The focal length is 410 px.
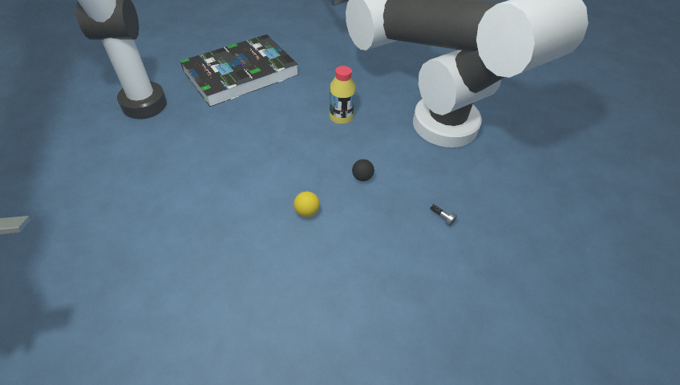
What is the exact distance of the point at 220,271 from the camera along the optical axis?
62.0 centimetres

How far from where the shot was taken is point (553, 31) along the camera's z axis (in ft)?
1.804

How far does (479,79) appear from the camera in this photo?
0.679m

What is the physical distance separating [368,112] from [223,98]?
30.7 cm

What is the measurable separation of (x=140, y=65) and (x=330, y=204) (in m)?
0.448

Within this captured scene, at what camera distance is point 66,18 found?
1056mm

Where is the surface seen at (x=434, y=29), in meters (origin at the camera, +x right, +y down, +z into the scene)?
(0.157, -0.272, 0.685)

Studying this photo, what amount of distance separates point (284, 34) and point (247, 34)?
0.093 metres

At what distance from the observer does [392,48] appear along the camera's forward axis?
3.369ft

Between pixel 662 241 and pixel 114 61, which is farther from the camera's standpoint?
pixel 114 61

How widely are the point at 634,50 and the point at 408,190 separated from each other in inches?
31.86

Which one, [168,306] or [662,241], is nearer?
[168,306]

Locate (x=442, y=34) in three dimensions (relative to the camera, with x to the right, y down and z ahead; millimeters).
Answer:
(169, -260, 678)

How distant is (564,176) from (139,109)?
82.6 centimetres

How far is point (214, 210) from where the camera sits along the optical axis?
691 millimetres

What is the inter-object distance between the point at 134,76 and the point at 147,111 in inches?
2.79

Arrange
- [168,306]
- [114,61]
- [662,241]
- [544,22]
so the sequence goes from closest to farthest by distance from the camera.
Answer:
[544,22] < [168,306] < [662,241] < [114,61]

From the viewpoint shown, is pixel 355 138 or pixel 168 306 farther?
pixel 355 138

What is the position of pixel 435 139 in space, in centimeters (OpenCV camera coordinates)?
(18.6, -10.2, 79.9)

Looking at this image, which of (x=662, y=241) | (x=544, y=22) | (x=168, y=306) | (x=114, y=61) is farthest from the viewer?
(x=114, y=61)

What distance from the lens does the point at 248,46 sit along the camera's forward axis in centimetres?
95.5

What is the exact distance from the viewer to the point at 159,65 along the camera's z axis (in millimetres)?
945

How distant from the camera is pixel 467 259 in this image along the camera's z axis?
65.0 cm
